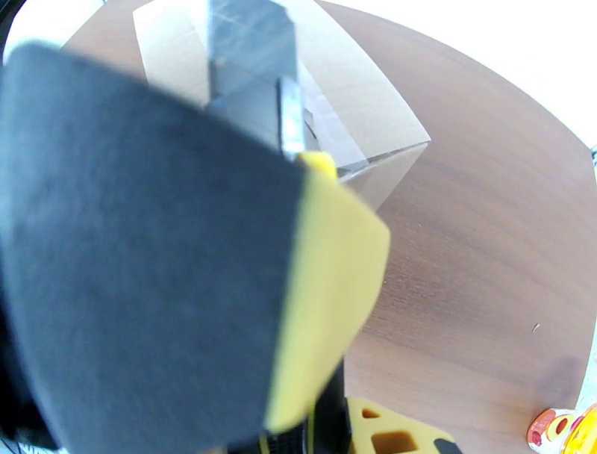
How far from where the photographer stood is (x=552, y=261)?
0.987 feet

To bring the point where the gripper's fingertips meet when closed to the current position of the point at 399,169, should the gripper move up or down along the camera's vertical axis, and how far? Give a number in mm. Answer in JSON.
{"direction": "up", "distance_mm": 96}

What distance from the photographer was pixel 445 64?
36.4 centimetres

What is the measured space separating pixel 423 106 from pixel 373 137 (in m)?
0.271

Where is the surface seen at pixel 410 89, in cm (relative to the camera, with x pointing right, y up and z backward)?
(16.0, 20.9, -34.7)

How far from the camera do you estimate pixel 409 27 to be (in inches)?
16.20

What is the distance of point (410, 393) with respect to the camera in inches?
10.64

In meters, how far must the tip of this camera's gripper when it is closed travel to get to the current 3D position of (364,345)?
0.207

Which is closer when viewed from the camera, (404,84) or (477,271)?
(477,271)

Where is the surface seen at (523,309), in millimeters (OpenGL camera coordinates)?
(283, -71, -288)

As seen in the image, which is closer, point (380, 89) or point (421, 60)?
point (380, 89)

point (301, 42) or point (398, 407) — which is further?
point (398, 407)

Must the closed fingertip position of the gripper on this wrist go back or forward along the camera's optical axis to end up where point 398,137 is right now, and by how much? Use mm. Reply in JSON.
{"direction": "forward", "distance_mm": 55}

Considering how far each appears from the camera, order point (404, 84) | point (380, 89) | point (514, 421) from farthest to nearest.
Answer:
1. point (404, 84)
2. point (514, 421)
3. point (380, 89)

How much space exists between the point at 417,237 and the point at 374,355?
127 mm

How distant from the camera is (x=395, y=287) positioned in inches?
11.52

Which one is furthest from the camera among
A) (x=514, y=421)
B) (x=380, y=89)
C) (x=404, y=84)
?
(x=404, y=84)

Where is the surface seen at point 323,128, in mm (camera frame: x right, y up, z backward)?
(17, 58, -141)

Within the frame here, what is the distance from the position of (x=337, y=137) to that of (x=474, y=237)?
251 millimetres

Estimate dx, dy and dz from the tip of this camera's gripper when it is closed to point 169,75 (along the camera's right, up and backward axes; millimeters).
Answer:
(-73, 153, -64)

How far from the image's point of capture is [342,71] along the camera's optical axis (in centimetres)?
15.5

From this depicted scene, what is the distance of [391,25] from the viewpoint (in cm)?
38.0

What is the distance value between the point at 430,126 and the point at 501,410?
0.357m

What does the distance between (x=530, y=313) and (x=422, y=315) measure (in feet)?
0.538

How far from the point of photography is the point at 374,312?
288 mm

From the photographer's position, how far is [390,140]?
5.66 inches

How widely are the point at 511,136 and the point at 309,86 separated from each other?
37.6cm
